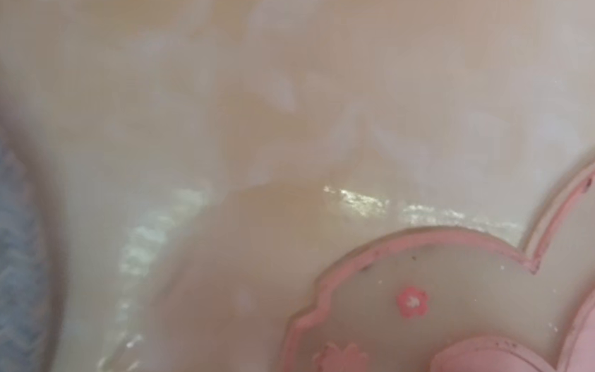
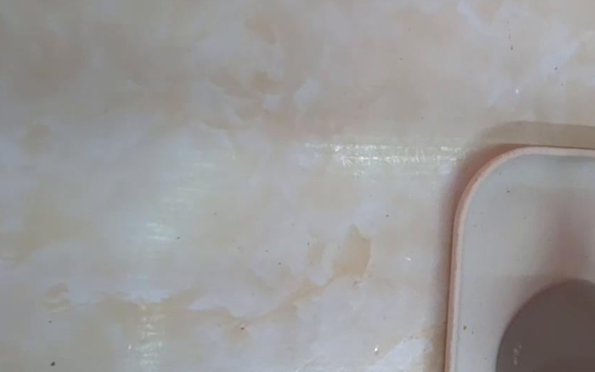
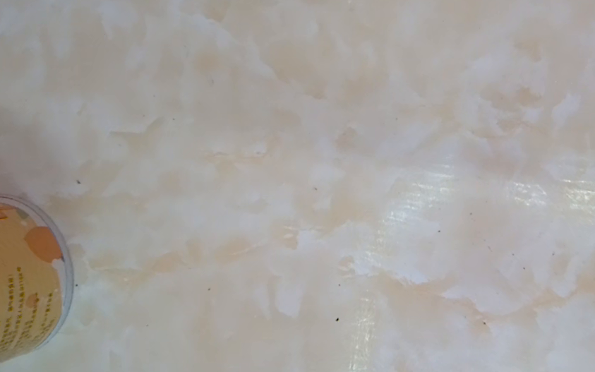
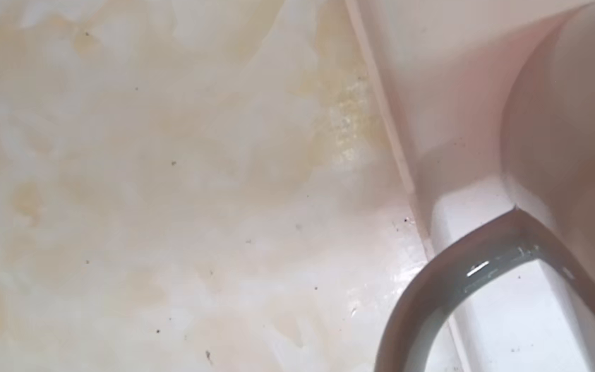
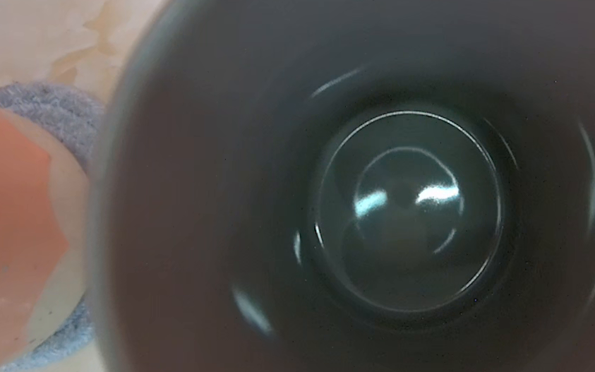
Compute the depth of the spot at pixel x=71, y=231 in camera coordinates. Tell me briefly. 178 millimeters or so.
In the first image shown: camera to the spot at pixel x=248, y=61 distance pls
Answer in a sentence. The camera is 91 millimeters from the spot at pixel x=248, y=61.
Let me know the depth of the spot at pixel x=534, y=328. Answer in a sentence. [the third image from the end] The depth is 180 millimeters.
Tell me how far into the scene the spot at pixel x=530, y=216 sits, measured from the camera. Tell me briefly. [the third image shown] Around 179 millimeters.
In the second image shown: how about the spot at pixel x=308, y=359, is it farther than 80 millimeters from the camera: Yep
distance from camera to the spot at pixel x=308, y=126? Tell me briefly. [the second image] 193 millimeters.
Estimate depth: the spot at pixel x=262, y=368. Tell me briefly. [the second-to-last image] About 187 millimeters from the camera.
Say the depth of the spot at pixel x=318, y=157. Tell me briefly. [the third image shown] Looks like 213 millimeters.
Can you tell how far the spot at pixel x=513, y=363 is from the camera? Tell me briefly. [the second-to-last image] 156 millimeters from the camera.
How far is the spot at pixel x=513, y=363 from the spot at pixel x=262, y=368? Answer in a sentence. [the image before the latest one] That's roughly 94 millimeters.
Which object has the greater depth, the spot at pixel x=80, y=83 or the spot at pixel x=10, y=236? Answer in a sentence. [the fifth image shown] The spot at pixel x=80, y=83, it's more distant.
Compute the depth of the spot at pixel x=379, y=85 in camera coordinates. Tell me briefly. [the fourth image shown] Depth: 146 millimeters.
